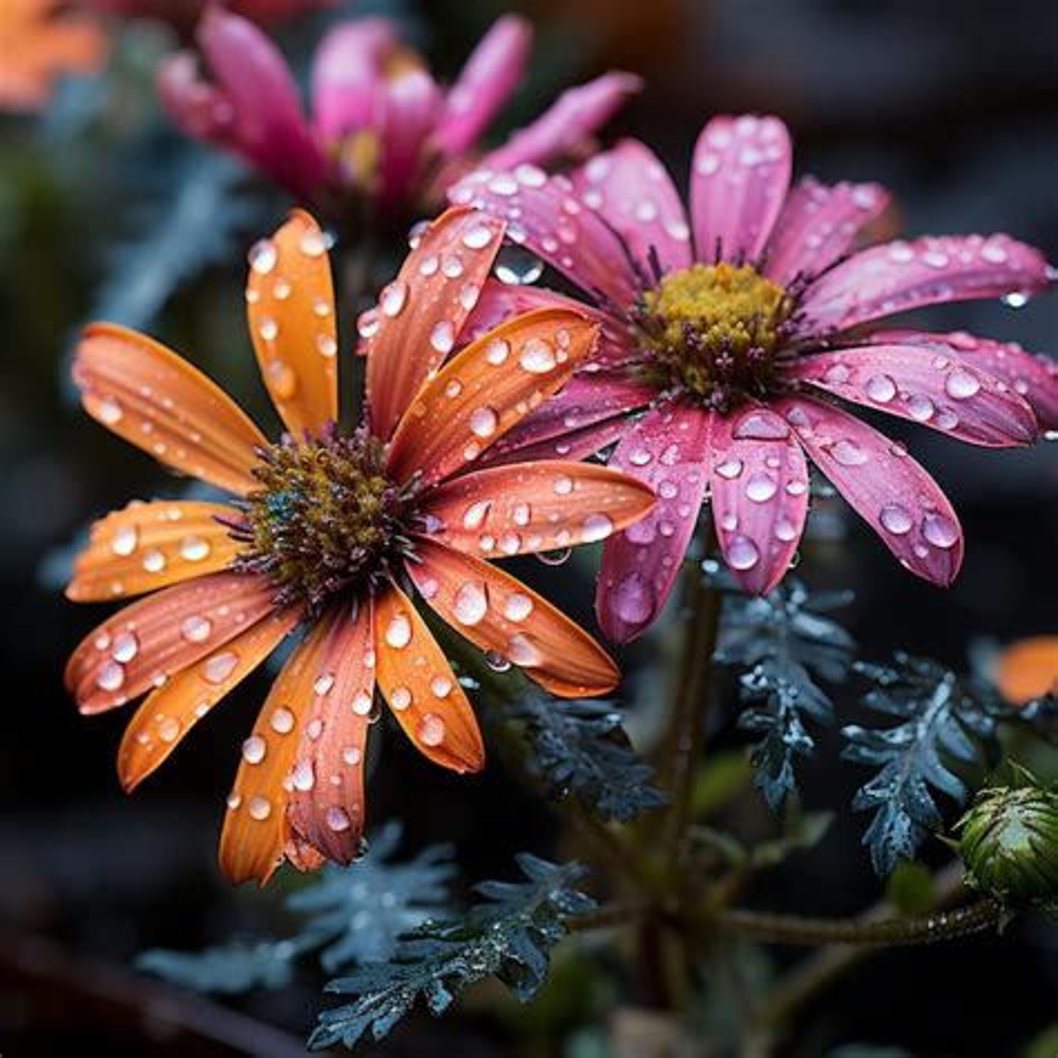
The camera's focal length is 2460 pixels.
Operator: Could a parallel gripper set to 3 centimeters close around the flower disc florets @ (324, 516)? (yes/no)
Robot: yes
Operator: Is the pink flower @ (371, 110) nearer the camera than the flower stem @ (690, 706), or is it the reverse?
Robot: flower stem
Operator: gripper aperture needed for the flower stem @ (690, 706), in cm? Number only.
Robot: 0.3
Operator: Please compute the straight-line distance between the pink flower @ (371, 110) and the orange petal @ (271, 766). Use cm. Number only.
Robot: 10.5
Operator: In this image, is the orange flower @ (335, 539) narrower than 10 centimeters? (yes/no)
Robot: yes
